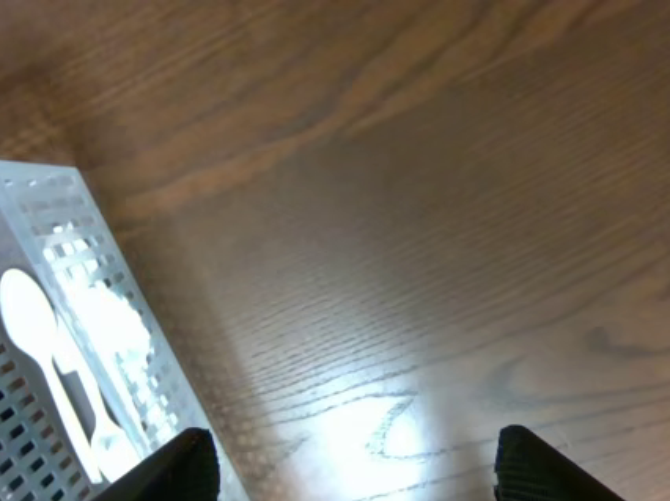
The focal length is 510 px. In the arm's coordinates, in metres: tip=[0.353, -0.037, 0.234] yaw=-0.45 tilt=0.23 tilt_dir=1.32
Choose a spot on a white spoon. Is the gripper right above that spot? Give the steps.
White spoon: at (25, 307)
Spot straight below the gripper: (366, 256)
Offset right in the image ≈ -0.238 m
Offset up in the image ≈ -0.037 m
Image right, in the arm's axes = (cos(yaw), sin(yaw)) = (cos(-0.45), sin(-0.45)) = (0.900, -0.435)
Image up, in the arm's axes = (-sin(yaw), cos(yaw)) = (0.435, 0.900)
Move = offset right * image right + offset up * image up = -0.238 * (0.900, -0.435) + (-0.037) * (0.435, 0.900) = (-0.230, 0.070) m
Goal = tip + move = (0.353, -0.037) + (-0.230, 0.070) = (0.123, 0.033) m
Distance to move = sqrt((-0.230)^2 + 0.070^2) = 0.240 m
Lined up (within 0.02 m)? 0.240 >= 0.02, so no
